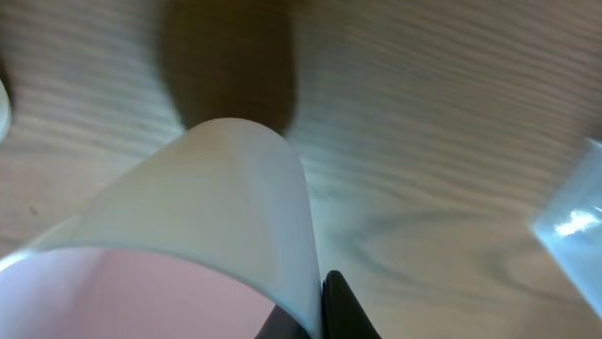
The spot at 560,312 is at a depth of 0.285 m.
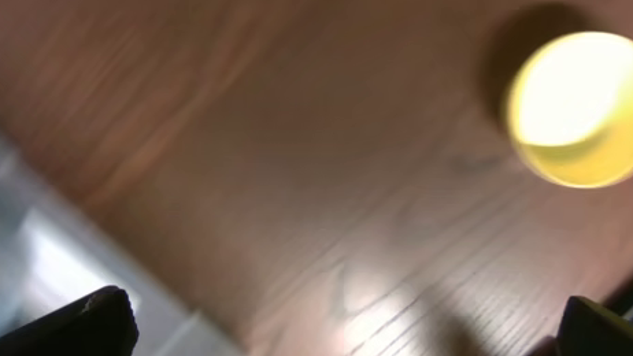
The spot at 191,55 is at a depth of 0.374 m.
